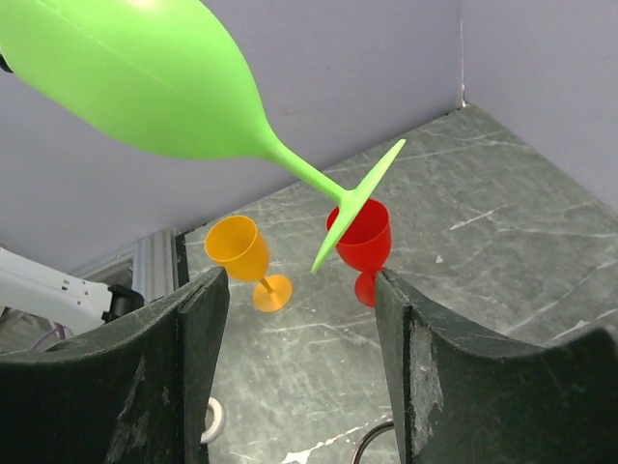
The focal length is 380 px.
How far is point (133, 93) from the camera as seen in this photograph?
162 mm

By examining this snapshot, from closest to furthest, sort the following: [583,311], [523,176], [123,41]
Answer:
[123,41], [583,311], [523,176]

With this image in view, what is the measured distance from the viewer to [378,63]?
74.5 centimetres

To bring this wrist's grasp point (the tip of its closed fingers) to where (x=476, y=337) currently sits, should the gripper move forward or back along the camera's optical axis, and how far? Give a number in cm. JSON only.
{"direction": "back", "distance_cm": 7.7}

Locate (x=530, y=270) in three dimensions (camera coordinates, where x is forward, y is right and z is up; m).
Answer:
(0.562, 0.320, -0.061)

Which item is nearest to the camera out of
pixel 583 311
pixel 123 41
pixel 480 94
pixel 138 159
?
pixel 123 41

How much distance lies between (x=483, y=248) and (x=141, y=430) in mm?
621

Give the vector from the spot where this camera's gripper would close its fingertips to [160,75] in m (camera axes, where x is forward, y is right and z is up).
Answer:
(0.007, -0.062, 0.081)

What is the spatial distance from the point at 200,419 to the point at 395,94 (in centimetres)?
81.1

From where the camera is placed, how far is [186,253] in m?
0.80

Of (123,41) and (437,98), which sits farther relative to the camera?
(437,98)

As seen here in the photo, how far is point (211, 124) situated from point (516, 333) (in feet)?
1.65

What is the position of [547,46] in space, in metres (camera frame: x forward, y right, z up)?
(0.575, 0.353, 0.279)

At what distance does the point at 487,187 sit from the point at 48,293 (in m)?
0.70

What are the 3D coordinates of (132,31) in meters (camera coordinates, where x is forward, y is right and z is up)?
(0.152, -0.074, 0.080)

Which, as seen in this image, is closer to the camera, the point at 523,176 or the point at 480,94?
the point at 523,176

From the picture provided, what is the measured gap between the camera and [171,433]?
7.4 centimetres

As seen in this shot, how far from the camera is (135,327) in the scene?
82 mm

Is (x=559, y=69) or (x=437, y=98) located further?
(x=437, y=98)

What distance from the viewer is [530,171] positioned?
0.67 metres

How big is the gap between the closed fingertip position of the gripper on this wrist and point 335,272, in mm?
516

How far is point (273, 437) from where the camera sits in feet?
1.71

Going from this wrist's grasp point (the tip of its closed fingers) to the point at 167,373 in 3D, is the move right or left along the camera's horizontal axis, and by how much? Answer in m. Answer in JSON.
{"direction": "left", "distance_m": 0.026}

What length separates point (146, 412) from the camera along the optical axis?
0.209 feet

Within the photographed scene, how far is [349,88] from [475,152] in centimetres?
28.0

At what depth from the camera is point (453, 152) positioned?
0.76 m

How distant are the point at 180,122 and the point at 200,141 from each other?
0.039 feet
